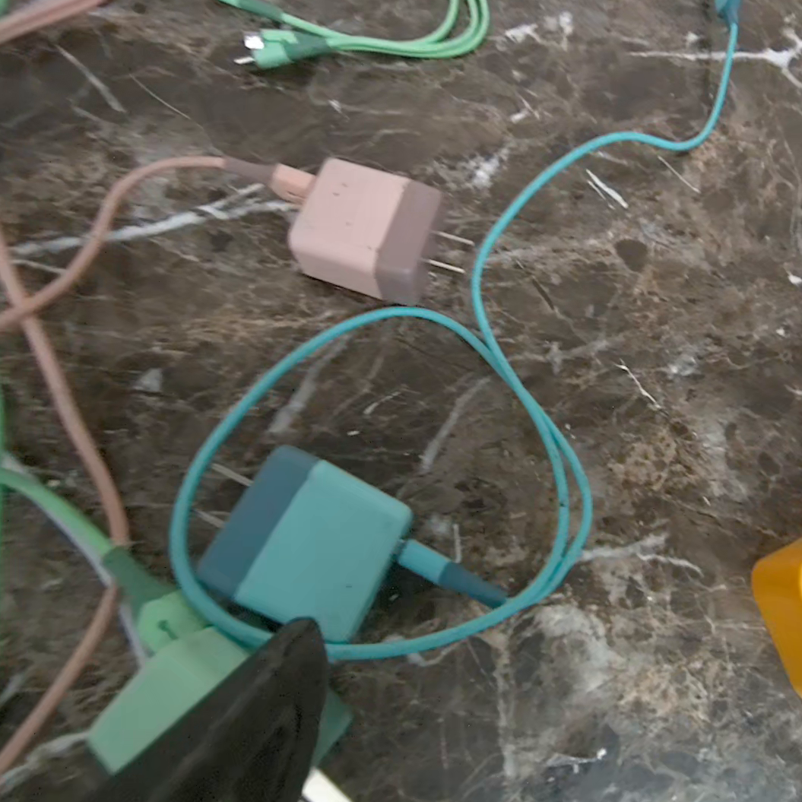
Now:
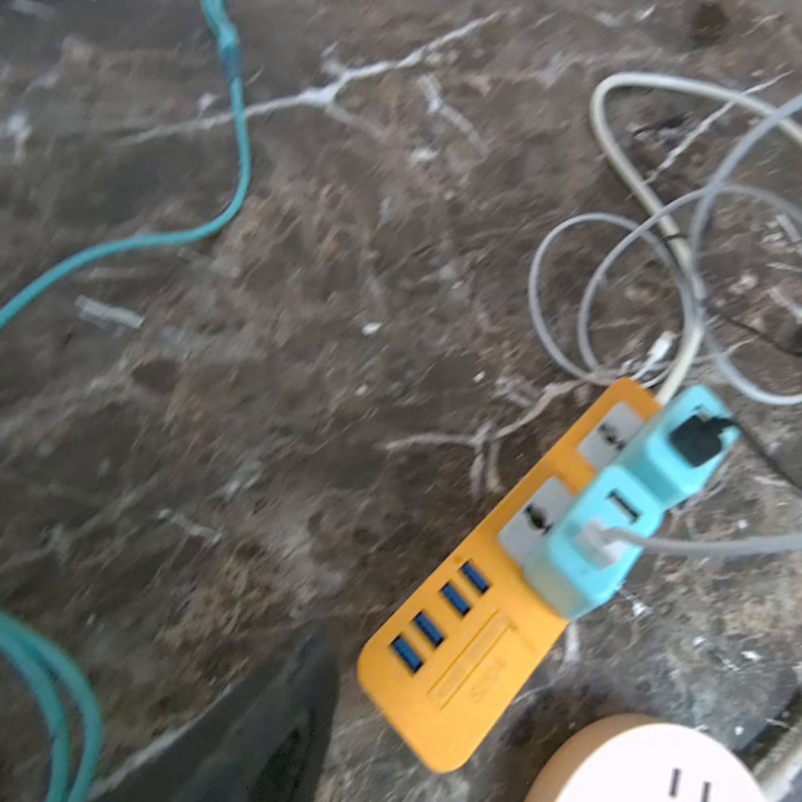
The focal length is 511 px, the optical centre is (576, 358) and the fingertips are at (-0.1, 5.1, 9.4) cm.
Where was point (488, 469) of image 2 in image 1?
out of view
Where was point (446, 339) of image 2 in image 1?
out of view
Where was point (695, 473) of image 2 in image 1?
out of view
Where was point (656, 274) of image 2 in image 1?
out of view
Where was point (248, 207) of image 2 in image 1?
[712, 137]
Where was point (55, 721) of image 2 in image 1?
[563, 495]
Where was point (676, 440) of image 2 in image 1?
out of view
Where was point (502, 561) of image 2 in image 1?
out of view
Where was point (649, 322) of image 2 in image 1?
out of view
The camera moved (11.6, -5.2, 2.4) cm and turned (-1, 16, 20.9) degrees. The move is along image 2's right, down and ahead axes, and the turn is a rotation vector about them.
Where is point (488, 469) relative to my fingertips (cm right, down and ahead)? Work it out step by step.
In image 1: out of view, so can't triangulate
Depth by eye ≈ 23.9 cm
Right of the camera ≈ -4.1 cm
Down from the camera ≈ 4.9 cm
Offset = (right, down, depth) − fingertips = (-4.1, 4.9, 23.9) − (-0.1, 5.1, 9.4) = (-4.0, -0.2, 14.5) cm
Between the fingers? no
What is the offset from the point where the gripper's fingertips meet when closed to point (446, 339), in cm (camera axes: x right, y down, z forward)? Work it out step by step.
In image 1: out of view, so can't triangulate
Depth by eye ≈ 26.0 cm
Right of the camera = (x − centre x) × depth / focal length = (446 − 576) × 26.0 / 511 = -6.6 cm
Down from the camera = (y − centre y) × depth / focal length = (339 − 358) × 26.0 / 511 = -1.0 cm
Offset = (right, down, depth) − fingertips = (-6.6, -1.0, 26.0) − (-0.1, 5.1, 9.4) = (-6.5, -6.1, 16.6) cm
Between the fingers? no
